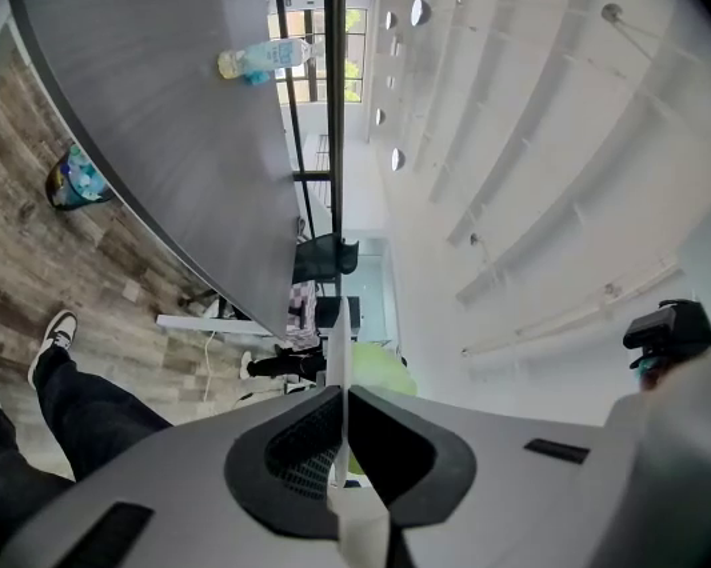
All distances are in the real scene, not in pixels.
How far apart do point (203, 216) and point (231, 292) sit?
177mm

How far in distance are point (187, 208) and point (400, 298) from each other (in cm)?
423.1

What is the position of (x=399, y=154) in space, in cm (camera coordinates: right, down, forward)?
(93.8, -273.1, 378.0)

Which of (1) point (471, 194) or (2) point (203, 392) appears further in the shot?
(1) point (471, 194)

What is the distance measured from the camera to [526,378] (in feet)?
6.49

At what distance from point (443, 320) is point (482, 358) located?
1217mm

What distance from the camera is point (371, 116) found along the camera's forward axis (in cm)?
521.0

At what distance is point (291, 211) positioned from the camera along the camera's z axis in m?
0.97

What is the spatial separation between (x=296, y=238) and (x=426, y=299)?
364.8 cm

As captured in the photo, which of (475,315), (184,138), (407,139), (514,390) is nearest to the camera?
(184,138)

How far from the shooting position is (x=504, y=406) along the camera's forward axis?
221.0 centimetres

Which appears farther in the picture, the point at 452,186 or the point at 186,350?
the point at 452,186

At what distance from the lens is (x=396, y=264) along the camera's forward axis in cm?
454.0

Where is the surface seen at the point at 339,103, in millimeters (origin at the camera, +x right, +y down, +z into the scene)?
(-58, -741, 663)

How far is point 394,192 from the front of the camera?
5.15 metres

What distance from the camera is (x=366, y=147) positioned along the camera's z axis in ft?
18.13

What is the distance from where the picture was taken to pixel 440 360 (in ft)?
12.28

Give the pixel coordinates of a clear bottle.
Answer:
[263, 59]
